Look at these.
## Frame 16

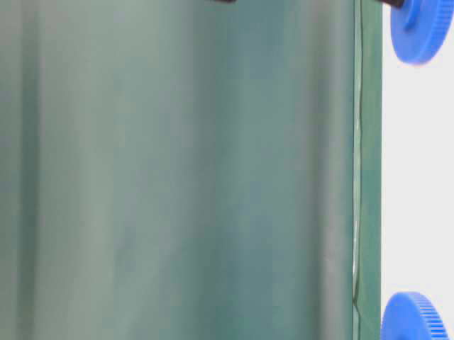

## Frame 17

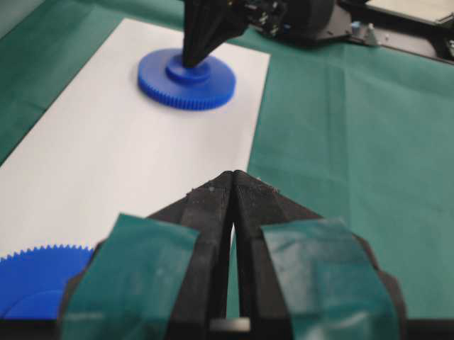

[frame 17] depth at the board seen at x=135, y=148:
45.3 centimeters
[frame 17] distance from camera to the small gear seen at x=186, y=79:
52.4 centimeters
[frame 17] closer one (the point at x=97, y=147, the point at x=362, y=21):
The point at x=97, y=147
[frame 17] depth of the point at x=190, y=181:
43.1 centimeters
